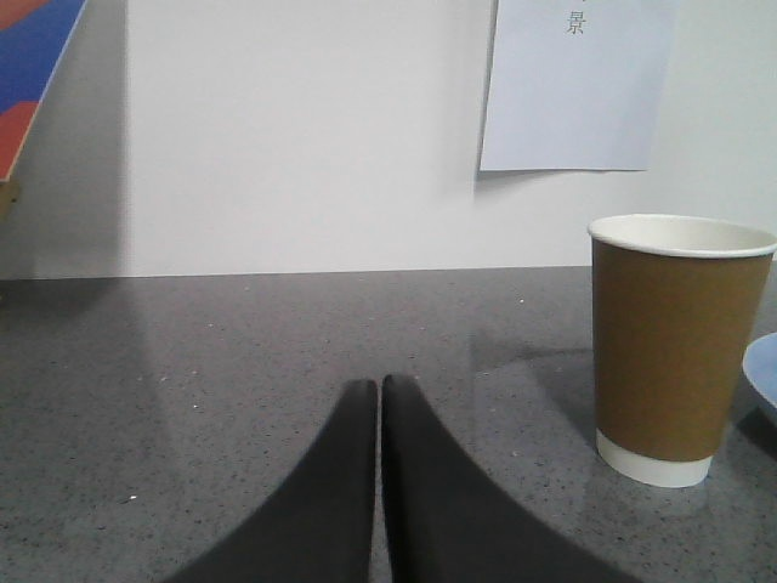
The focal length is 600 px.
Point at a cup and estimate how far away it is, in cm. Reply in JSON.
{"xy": [673, 347], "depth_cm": 28.6}
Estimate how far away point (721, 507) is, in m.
0.29
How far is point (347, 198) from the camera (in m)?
0.67
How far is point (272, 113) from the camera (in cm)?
63.3
